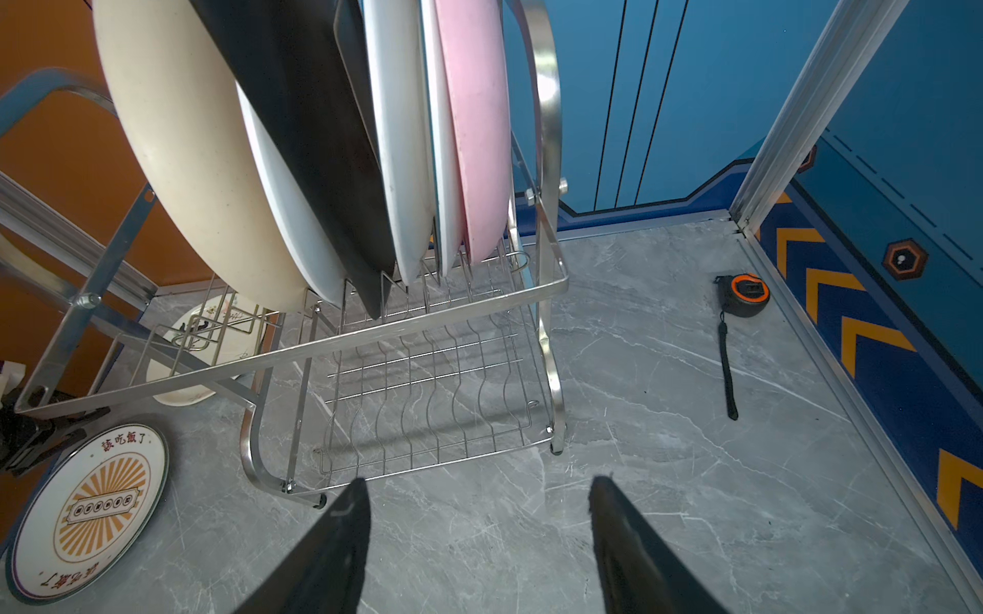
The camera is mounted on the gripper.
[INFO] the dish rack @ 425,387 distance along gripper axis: 33.8 centimeters
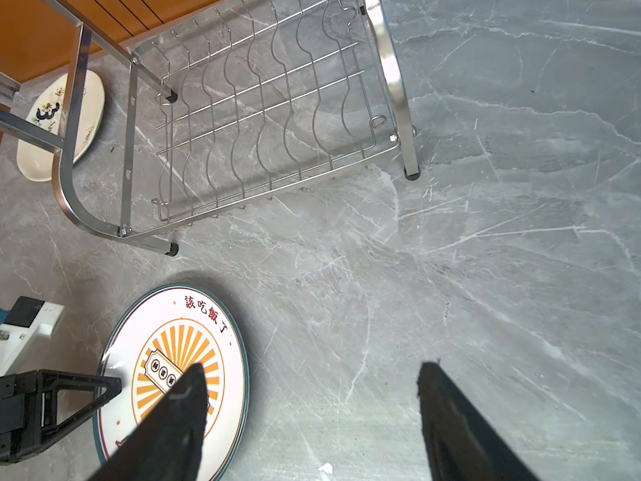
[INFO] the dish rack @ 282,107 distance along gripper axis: 37.1 centimeters
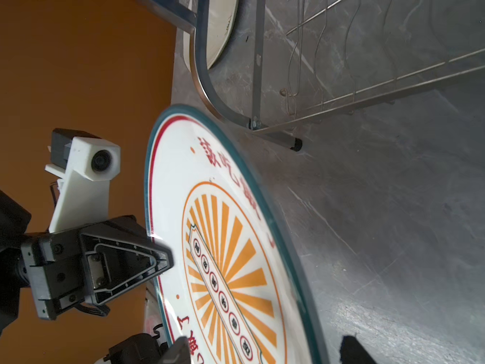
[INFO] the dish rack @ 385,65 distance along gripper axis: 21.6 centimeters
